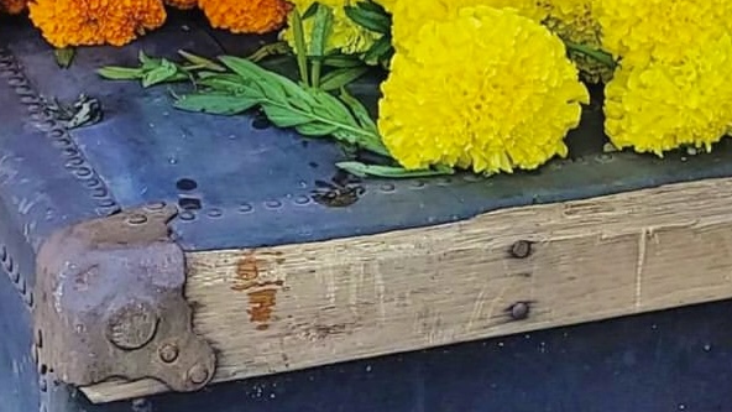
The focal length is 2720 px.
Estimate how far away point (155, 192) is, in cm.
104.0
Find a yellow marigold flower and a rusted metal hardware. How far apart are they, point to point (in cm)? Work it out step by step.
Yellow marigold flower: pixel (480, 94), depth ≈ 103.6 cm
Rusted metal hardware: pixel (118, 304), depth ≈ 97.8 cm
Difference in the image plane ≈ 14.8 cm
Depth difference = 103.6 - 97.8 = 5.8 cm
Total distance = sqrt(difference in the image plane^2 + depth difference^2) = sqrt(14.8^2 + 5.8^2) = 15.9 cm
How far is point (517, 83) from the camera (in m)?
1.039
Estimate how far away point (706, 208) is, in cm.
105.3
